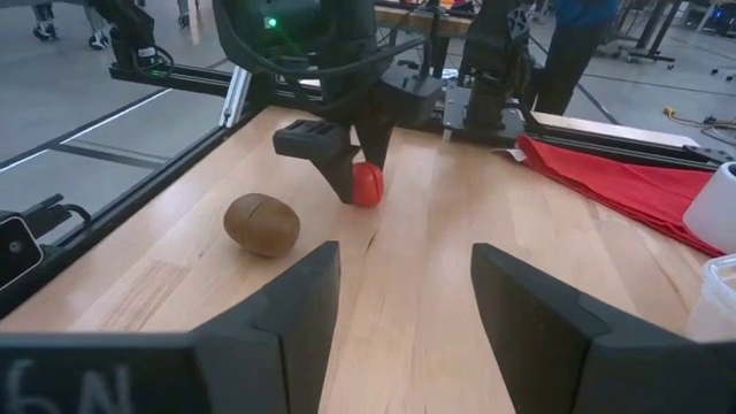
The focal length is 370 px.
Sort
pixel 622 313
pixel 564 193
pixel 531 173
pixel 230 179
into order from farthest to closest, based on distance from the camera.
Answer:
pixel 531 173 → pixel 564 193 → pixel 230 179 → pixel 622 313

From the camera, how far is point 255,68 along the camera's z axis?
28.3 centimetres

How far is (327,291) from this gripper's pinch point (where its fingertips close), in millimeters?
27

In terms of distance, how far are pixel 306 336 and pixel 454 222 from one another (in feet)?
1.136

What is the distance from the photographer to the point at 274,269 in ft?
1.052

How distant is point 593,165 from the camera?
52.7 centimetres

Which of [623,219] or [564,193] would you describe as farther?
[564,193]

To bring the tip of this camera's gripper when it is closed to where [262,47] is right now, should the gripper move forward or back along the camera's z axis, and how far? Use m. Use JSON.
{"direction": "forward", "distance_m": 0.164}

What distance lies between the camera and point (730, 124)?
10.211 feet

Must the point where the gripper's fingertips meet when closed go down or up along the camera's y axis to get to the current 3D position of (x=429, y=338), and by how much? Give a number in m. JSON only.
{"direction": "down", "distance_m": 0.084}

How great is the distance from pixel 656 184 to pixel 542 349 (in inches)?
22.43

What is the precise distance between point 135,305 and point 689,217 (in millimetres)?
573

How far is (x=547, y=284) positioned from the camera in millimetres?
78

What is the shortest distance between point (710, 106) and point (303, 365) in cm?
486.7

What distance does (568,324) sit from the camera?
0.063m

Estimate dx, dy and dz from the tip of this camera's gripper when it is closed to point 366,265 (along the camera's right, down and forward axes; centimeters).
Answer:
(-1.1, 3.8, 22.8)

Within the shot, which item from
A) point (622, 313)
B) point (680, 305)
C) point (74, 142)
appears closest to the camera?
point (622, 313)

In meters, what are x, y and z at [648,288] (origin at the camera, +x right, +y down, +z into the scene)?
(0.264, 0.080, 0.347)

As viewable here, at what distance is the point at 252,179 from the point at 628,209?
0.452 metres

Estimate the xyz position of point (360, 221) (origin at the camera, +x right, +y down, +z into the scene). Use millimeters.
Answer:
(-6, 19, 388)

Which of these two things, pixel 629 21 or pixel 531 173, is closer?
pixel 531 173

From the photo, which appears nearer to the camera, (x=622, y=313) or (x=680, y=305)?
(x=622, y=313)

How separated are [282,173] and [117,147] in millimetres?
2081

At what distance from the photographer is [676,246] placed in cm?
40.5

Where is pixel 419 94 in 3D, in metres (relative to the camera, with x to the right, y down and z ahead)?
(0.045, -0.092, 0.320)

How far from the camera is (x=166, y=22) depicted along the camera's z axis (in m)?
3.840

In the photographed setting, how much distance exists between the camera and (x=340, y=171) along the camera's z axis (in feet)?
1.169
